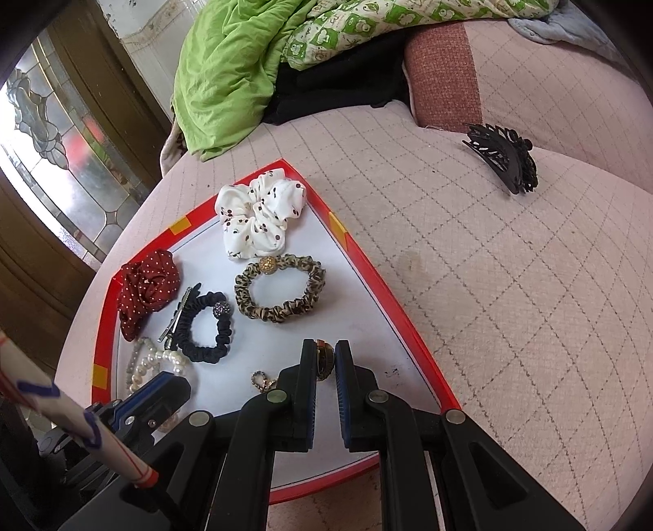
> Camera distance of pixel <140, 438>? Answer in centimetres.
7.9 centimetres
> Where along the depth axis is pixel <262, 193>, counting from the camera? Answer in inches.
7.8 inches
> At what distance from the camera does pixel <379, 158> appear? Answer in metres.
0.246 metres
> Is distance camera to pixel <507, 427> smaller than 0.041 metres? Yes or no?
no
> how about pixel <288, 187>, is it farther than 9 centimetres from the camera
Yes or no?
yes
